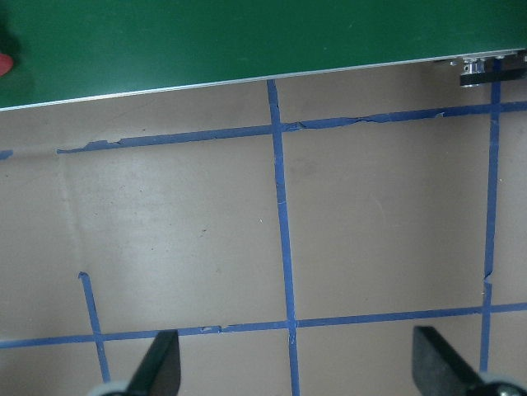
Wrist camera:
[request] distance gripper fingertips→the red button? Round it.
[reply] 35 cm
